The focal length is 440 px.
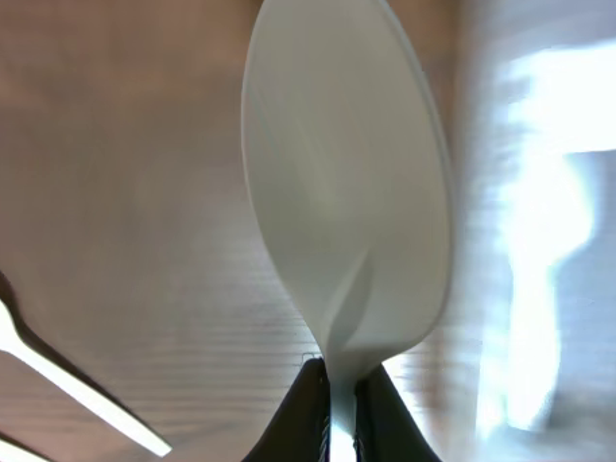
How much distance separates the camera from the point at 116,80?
19.1 cm

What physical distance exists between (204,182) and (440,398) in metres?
0.173

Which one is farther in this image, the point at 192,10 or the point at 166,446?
the point at 166,446

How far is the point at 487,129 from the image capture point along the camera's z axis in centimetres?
19.2

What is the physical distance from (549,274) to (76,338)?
246mm

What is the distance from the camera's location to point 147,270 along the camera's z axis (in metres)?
0.220

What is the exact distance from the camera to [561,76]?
0.600 ft

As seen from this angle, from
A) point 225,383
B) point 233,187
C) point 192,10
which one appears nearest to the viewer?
point 192,10

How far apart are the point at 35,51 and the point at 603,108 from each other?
0.808 feet

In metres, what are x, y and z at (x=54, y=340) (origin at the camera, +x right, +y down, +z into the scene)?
(-0.130, 0.056, 0.234)

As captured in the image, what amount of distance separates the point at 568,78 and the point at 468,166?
0.185 ft

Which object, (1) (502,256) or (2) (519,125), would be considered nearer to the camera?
(2) (519,125)

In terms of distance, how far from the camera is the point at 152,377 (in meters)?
0.241

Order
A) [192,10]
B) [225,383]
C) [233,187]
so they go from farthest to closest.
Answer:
[225,383] → [233,187] → [192,10]

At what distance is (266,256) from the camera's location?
0.707ft

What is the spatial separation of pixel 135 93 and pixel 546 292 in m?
0.219

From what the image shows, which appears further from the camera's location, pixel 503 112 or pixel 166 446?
pixel 166 446

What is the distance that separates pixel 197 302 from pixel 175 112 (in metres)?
0.093

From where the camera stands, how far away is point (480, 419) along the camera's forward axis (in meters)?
0.246

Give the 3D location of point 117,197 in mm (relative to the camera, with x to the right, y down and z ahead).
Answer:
(-87, -16, 208)

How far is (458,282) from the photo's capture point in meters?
0.217

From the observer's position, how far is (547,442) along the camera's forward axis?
251mm

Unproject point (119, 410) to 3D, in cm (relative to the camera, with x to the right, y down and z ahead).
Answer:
(-10.3, 9.9, 24.8)
